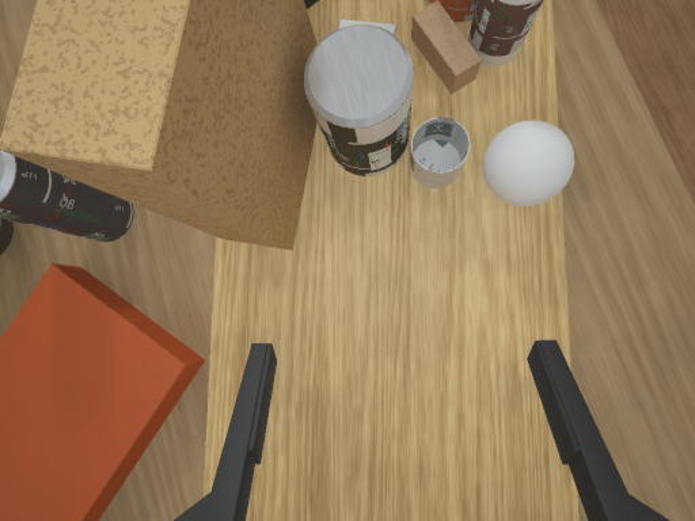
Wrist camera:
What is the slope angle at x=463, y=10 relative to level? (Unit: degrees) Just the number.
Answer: 90
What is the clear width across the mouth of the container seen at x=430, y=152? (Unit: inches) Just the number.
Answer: 1.7
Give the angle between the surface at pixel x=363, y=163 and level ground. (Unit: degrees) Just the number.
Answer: 90
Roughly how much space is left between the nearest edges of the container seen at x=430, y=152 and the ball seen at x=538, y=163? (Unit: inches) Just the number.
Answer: 0.5
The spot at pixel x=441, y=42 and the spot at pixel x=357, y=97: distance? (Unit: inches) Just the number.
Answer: 5.2
